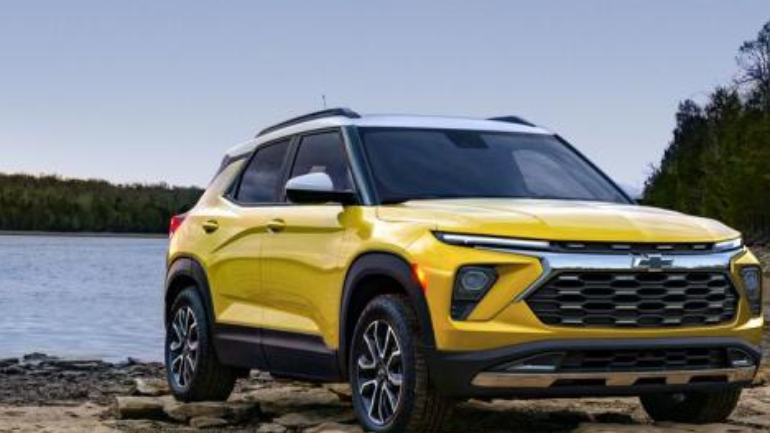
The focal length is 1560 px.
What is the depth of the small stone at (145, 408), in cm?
1065.6
